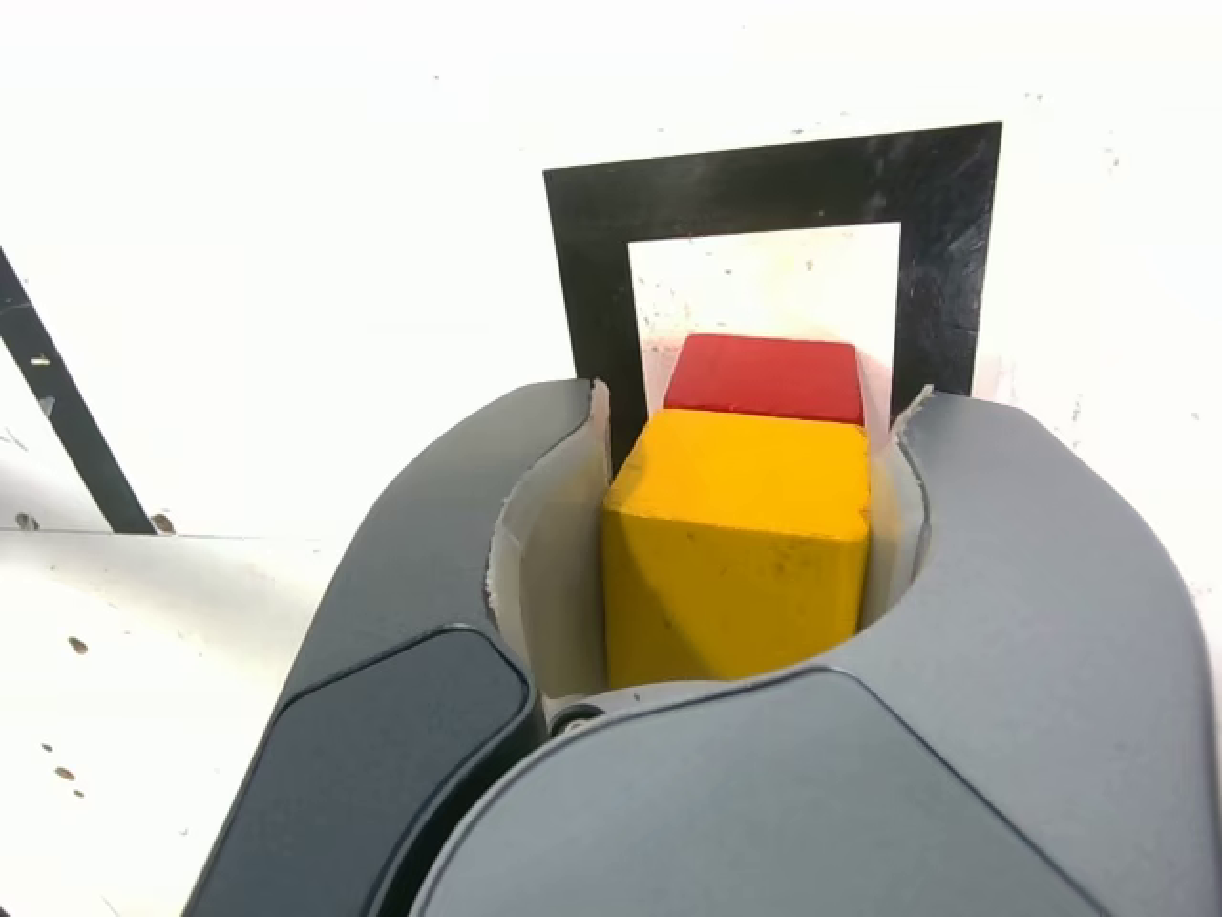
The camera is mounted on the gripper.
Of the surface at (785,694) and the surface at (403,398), the surface at (403,398) is lower.
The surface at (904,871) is 0.143 metres above the work surface.
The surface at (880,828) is 0.140 metres above the work surface.
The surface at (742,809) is 0.140 metres above the work surface.
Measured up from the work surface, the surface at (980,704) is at 0.128 metres.
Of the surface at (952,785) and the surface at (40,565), the surface at (952,785) is higher.
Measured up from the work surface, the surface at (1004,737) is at 0.131 metres.
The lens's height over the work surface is 0.174 metres.
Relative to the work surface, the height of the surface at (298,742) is 0.138 metres.
